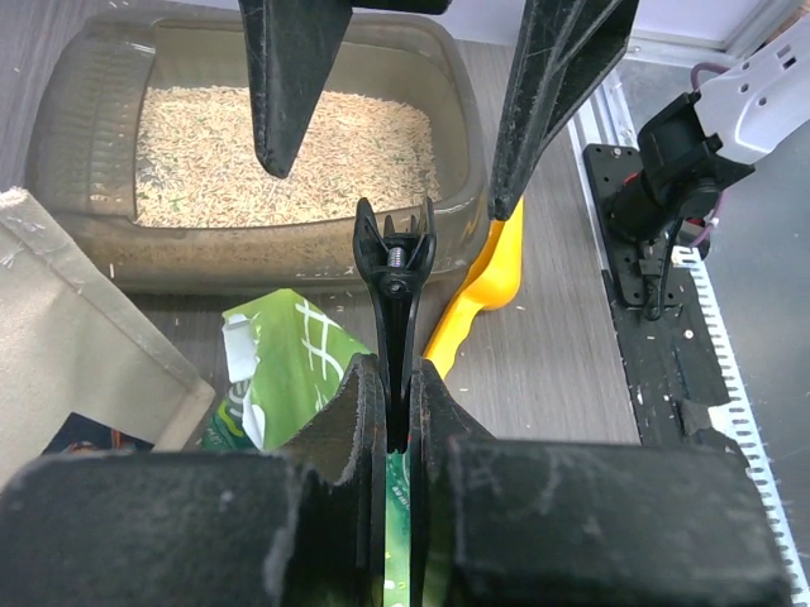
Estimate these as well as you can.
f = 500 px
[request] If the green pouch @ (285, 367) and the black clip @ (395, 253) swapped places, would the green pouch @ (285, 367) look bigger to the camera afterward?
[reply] yes
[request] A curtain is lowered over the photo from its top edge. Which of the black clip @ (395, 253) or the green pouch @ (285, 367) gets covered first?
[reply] the black clip
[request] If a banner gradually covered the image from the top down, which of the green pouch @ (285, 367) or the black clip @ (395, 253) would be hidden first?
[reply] the black clip
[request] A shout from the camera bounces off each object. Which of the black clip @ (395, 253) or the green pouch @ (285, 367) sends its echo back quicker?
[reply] the black clip
